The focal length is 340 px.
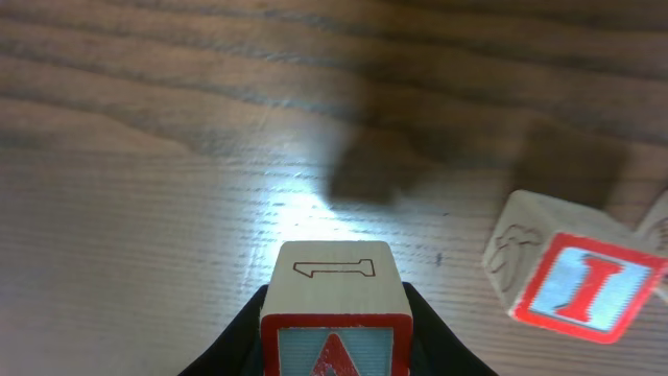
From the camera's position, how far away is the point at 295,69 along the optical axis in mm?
111

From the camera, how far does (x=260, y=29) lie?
108mm

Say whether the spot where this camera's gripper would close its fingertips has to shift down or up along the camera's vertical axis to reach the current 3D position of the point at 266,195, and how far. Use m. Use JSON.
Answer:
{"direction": "up", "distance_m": 0.031}

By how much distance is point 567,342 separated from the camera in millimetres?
131

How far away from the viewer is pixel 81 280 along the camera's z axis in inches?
6.14

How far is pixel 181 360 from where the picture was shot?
16.4cm

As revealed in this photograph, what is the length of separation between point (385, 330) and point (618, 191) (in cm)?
9.7

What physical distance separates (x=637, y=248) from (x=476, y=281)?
0.05m

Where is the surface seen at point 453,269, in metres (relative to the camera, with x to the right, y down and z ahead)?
(0.046, 0.031, 0.127)

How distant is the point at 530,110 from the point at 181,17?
11.6 cm

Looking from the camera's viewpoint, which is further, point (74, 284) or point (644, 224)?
point (74, 284)

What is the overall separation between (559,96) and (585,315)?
6.4 centimetres

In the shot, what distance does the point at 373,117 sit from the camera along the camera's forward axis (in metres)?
0.11

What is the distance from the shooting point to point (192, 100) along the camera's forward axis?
4.70 inches

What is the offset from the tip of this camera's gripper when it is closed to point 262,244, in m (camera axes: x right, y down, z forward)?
(-0.027, -0.012, 0.041)

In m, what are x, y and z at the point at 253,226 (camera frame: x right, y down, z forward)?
(-0.031, 0.015, 0.133)

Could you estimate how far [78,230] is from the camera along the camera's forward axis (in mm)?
146

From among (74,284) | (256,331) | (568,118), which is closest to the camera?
(256,331)

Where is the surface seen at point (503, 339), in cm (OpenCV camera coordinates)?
(6.9, 6.1, 13.4)

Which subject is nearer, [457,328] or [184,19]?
[184,19]

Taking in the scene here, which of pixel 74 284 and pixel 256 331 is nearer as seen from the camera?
pixel 256 331

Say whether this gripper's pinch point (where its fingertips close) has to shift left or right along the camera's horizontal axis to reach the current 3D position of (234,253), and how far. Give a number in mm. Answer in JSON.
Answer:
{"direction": "left", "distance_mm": 39}

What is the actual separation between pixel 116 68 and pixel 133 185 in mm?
44

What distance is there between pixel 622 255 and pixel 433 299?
0.06 meters

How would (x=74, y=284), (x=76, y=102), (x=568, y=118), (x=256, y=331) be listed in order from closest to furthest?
(x=256, y=331) → (x=568, y=118) → (x=76, y=102) → (x=74, y=284)

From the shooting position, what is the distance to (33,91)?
12.7 centimetres

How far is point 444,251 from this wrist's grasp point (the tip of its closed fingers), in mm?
53
